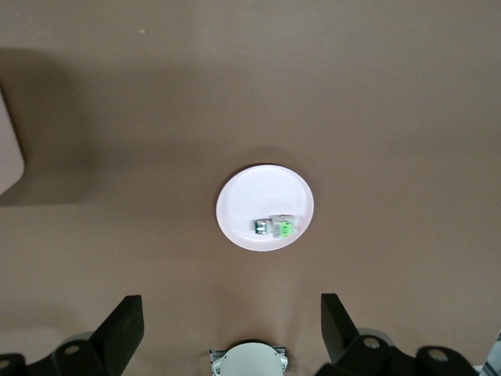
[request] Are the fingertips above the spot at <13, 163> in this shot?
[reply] No.
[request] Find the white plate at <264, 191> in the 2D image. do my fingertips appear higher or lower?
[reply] In the 2D image, the fingertips appear lower than the white plate at <264, 191>.
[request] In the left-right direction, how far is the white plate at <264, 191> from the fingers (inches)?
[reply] Close to 1.5 in to the right.
